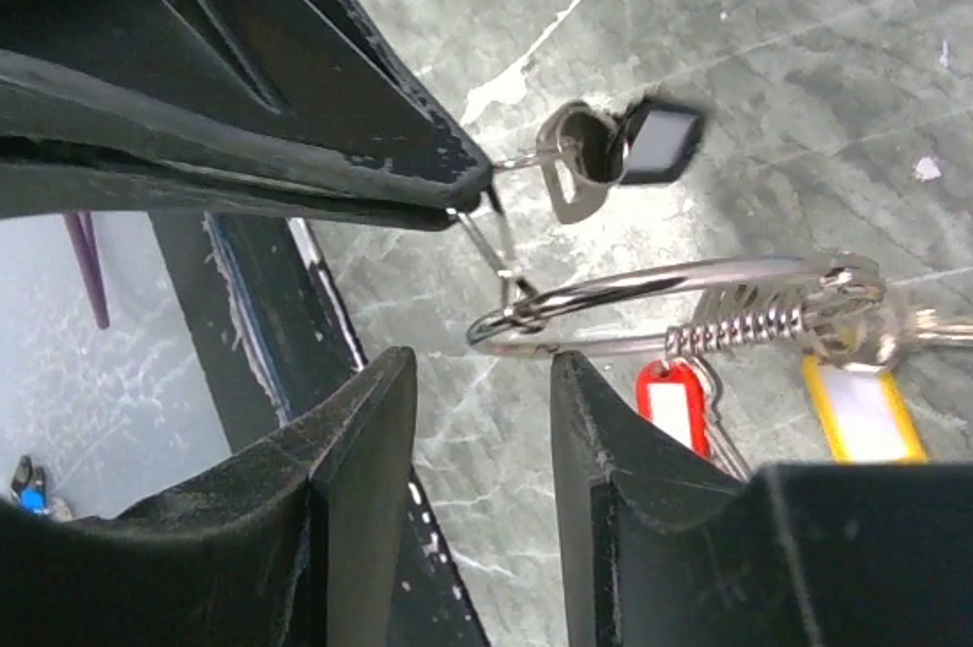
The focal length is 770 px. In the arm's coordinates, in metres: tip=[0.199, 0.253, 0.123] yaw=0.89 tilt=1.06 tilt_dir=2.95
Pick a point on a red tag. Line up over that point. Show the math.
Red tag: at (667, 389)
Going straight down, the gripper lands at: (728, 334)
Offset right in the picture: about -0.019 m
Offset up in the picture: about -0.018 m
Picture right, in the arm's axes = (cos(yaw), sin(yaw)) = (cos(0.89), sin(0.89)) = (0.629, 0.777)
Picture up, in the arm's axes = (-sin(yaw), cos(yaw)) = (-0.777, 0.629)
Move = offset right * picture right + offset up * picture up = -0.019 * (0.629, 0.777) + (-0.018) * (-0.777, 0.629) = (0.002, -0.026) m
Goal = tip + move = (0.199, 0.253) + (0.002, -0.026) = (0.201, 0.227) m
Distance to move = sqrt(0.002^2 + (-0.026)^2) = 0.026 m
Already lined up (within 0.02 m)? 0.026 >= 0.02, so no
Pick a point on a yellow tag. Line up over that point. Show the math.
Yellow tag: at (855, 398)
Going straight down, the gripper lands at: (728, 334)
Offset right in the picture: about 0.037 m
Offset up in the picture: about -0.017 m
Picture right, in the arm's axes = (cos(yaw), sin(yaw)) = (cos(0.89), sin(0.89)) = (0.629, 0.777)
Picture up, in the arm's axes = (-sin(yaw), cos(yaw)) = (-0.777, 0.629)
Move = offset right * picture right + offset up * picture up = 0.037 * (0.629, 0.777) + (-0.017) * (-0.777, 0.629) = (0.036, 0.018) m
Goal = tip + move = (0.199, 0.253) + (0.036, 0.018) = (0.235, 0.271) m
Distance to move = sqrt(0.036^2 + 0.018^2) = 0.040 m
Already lined up (within 0.02 m)? 0.040 >= 0.02, so no
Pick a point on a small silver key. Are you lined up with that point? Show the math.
Small silver key: at (903, 327)
Going straight down, the gripper lands at: (728, 334)
Offset right in the picture: about 0.049 m
Offset up in the picture: about 0.004 m
Picture right, in the arm's axes = (cos(yaw), sin(yaw)) = (cos(0.89), sin(0.89)) = (0.629, 0.777)
Picture up, in the arm's axes = (-sin(yaw), cos(yaw)) = (-0.777, 0.629)
Move = offset right * picture right + offset up * picture up = 0.049 * (0.629, 0.777) + 0.004 * (-0.777, 0.629) = (0.028, 0.041) m
Goal = tip + move = (0.199, 0.253) + (0.028, 0.041) = (0.227, 0.294) m
Distance to move = sqrt(0.028^2 + 0.041^2) = 0.050 m
Lined up (within 0.02 m)? 0.050 >= 0.02, so no
